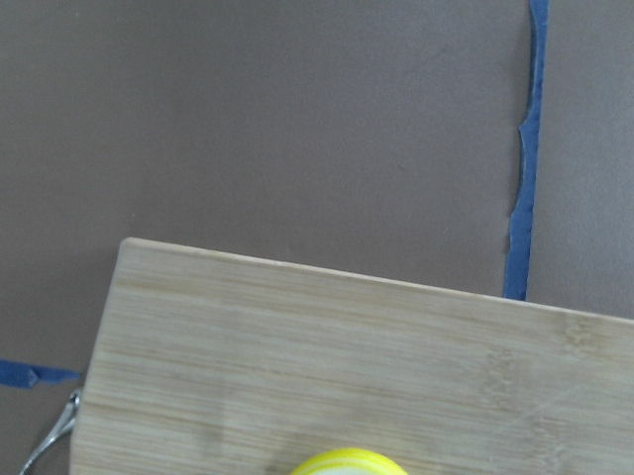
### Tell me the distance between the camera and pixel <444, 272>.
a: 5 inches b: 8 inches
b

### Tell me the distance between the camera and pixel <501, 351>.
a: 4 inches b: 7 inches c: 12 inches
b

### How far back from the lens is pixel <69, 185>?
a: 8 inches b: 5 inches
a

### How far off is pixel <419, 47> from whoever took this picture?
a: 16 inches b: 9 inches
b

### From the camera, how far is pixel <49, 332>?
a: 18 inches b: 5 inches c: 8 inches d: 12 inches
c

### Guess how far pixel <509, 122> is from the lens.
a: 8 inches b: 5 inches c: 15 inches
a

